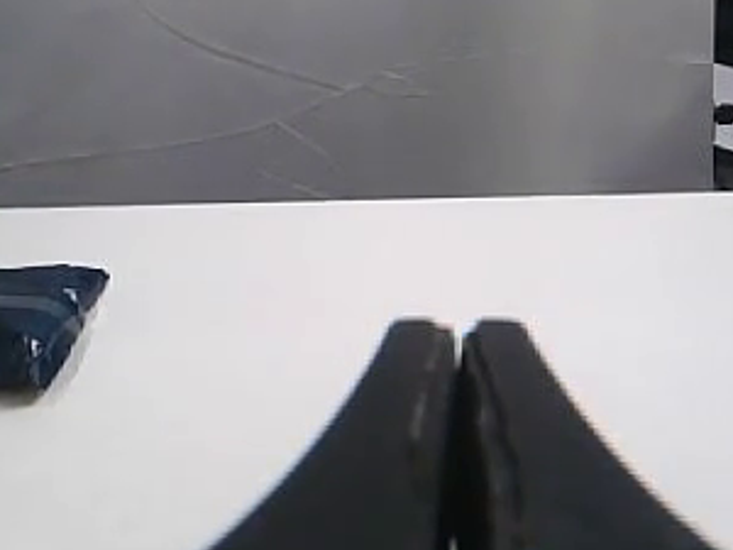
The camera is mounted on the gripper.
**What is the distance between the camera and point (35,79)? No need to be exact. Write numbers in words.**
one thousand seventy-five millimetres

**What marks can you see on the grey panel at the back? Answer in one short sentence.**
It has several thin crease-like lines, some of them branching.

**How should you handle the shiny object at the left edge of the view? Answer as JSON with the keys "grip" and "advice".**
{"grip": "gentle", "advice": "Move left to see all of it first, then close the fingers softly so the wrapping is not torn or its contents crushed."}

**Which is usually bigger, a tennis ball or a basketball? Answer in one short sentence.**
A basketball is bigger than a tennis ball.

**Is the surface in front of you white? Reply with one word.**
Yes

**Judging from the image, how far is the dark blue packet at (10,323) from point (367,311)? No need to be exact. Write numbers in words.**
one hundred sixty-four millimetres

